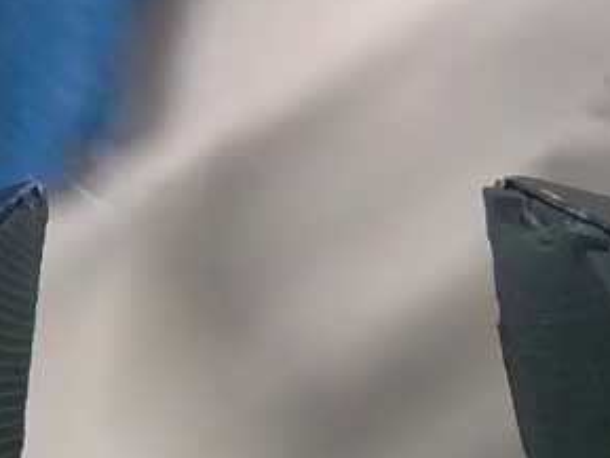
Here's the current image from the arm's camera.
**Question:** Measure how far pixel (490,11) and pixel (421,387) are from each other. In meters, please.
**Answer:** Around 0.059 m.

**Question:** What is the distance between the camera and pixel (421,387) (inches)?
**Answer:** Around 4.5 in.

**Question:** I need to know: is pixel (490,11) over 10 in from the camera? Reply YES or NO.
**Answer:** NO.

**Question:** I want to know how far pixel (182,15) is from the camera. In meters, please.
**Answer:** Around 0.141 m.

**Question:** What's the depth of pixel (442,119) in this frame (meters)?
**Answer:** Around 0.127 m.

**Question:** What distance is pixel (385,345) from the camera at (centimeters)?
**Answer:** Around 11.7 cm.

